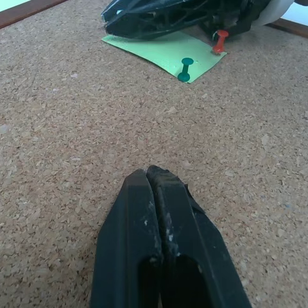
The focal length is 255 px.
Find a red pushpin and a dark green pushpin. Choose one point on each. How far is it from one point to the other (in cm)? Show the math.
Red pushpin: pixel (219, 40), depth ≈ 17.3 cm
Dark green pushpin: pixel (185, 69), depth ≈ 15.3 cm
Difference across the image ≈ 3.9 cm
Depth difference = 17.3 - 15.3 = 2.0 cm
Distance = √(difference across the image² + depth difference²) = √(3.9² + 2.0²) = 4.4 cm
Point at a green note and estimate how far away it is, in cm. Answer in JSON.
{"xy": [169, 55], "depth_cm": 17.0}
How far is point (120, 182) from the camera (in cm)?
10.6
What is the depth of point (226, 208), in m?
0.102
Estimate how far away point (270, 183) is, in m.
0.112
